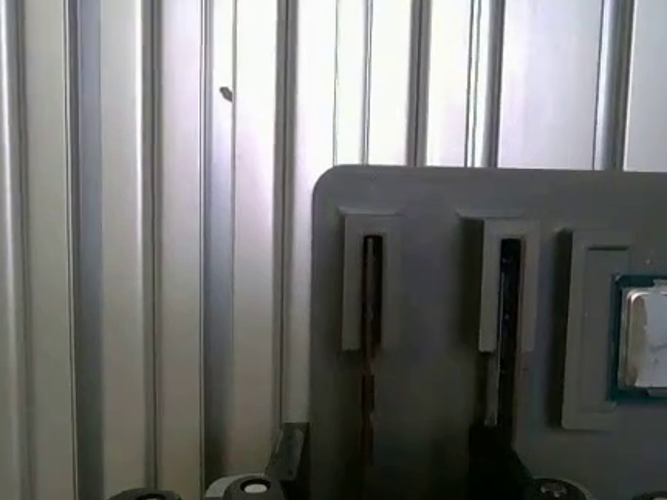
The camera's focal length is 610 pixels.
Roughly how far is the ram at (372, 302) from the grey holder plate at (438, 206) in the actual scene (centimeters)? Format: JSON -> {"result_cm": 3.6}
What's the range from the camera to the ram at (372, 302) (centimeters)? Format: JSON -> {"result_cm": 16.7}
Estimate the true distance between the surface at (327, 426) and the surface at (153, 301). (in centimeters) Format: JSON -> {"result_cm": 6.6}
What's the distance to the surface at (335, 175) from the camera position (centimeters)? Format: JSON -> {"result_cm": 18.0}
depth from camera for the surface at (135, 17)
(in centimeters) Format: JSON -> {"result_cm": 18.5}
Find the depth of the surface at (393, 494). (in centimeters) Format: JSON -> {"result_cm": 18.6}
